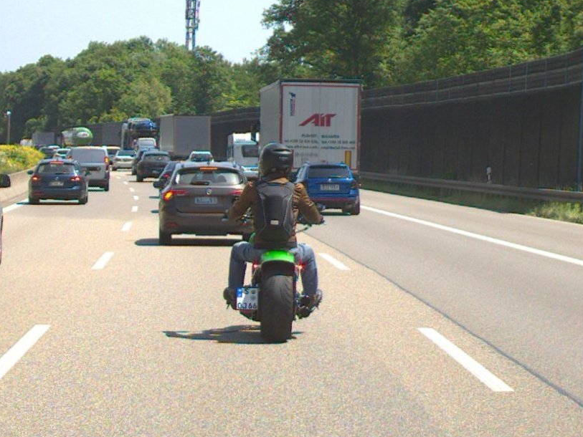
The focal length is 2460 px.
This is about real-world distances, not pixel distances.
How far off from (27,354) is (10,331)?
2.71m

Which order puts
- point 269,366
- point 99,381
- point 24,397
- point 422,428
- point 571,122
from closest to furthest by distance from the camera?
1. point 422,428
2. point 24,397
3. point 99,381
4. point 269,366
5. point 571,122

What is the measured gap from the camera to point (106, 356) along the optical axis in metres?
19.2

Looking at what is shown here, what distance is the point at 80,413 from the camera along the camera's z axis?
14903 millimetres

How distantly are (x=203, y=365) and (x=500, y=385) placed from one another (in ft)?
8.34

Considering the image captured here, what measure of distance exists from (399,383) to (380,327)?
595 cm

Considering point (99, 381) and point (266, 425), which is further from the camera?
point (99, 381)

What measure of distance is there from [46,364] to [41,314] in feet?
18.4

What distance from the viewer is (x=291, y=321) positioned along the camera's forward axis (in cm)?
1948

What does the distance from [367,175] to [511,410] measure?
62.1 m

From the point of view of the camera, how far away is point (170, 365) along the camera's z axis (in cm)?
1837

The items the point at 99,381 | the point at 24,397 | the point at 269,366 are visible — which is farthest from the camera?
the point at 269,366

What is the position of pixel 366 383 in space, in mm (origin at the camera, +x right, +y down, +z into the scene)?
(527, 1147, 17192)

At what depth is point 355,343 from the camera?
20560 mm

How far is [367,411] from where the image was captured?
1521cm

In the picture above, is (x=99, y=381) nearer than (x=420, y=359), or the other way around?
(x=99, y=381)

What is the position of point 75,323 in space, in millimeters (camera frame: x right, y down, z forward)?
(-2020, 974, 22951)

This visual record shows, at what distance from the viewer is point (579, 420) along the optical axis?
14781 mm

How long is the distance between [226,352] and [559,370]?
9.00 ft

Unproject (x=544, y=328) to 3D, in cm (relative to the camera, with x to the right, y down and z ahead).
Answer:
(236, 102, 2293)

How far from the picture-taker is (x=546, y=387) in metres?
17.0

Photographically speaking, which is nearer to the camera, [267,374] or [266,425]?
[266,425]

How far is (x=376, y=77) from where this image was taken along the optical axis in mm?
77139
